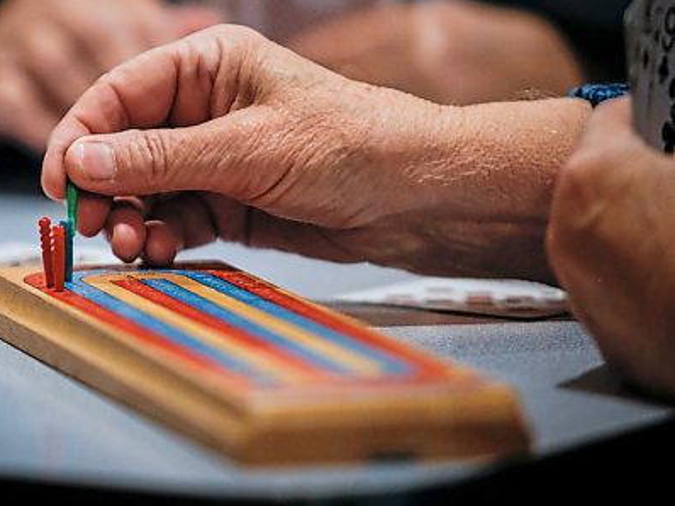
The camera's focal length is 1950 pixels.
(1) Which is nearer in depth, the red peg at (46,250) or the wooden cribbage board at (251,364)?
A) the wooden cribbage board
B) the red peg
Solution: A) the wooden cribbage board
